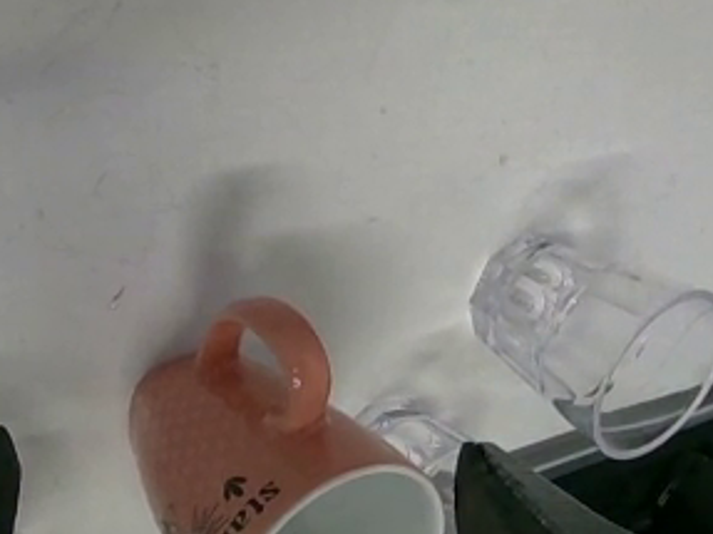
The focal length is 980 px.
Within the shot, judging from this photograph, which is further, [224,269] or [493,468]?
[224,269]

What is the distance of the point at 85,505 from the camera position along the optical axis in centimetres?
30.1

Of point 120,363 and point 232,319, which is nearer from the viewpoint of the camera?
point 232,319

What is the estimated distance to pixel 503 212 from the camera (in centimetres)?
36.2

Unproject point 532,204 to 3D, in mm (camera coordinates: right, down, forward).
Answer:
(64, -22, 369)

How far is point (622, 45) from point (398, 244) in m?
0.11

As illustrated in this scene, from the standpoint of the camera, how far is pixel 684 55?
0.38 m

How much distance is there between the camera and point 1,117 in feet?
0.78

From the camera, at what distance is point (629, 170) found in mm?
395

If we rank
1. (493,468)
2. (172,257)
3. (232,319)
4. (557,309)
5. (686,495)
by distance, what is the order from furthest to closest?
(686,495), (557,309), (172,257), (232,319), (493,468)

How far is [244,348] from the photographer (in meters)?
0.29

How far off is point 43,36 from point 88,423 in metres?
0.12

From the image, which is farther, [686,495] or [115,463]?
[686,495]

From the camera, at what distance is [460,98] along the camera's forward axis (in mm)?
326

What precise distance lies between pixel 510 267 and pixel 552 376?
0.153 feet

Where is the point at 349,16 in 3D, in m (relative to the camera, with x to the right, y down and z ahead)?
(-0.003, -0.072, 0.286)

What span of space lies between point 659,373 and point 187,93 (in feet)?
0.67

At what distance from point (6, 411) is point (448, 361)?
0.17 meters

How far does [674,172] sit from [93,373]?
0.836ft

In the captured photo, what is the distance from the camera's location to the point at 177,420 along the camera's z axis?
269mm

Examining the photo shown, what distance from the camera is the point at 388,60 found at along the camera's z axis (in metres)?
0.30

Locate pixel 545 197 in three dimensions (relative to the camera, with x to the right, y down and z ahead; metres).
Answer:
(0.069, -0.025, 0.371)

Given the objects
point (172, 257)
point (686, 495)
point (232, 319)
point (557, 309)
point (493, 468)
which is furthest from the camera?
point (686, 495)
